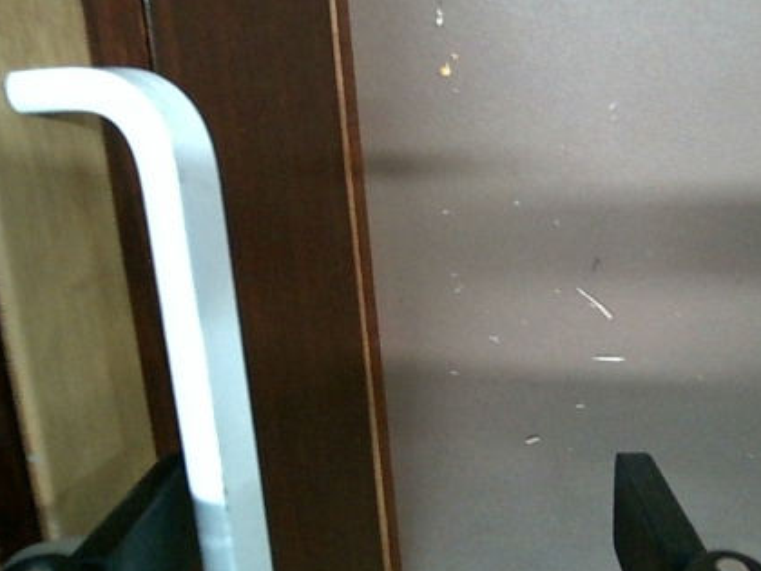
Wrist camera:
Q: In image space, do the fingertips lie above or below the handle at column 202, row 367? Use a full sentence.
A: The fingertips appear below the handle at column 202, row 367 in the 2D image.
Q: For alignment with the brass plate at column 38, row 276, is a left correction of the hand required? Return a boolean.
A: true
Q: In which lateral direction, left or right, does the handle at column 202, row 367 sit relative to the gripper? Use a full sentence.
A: To center on the handle at column 202, row 367, the arm must translate left.
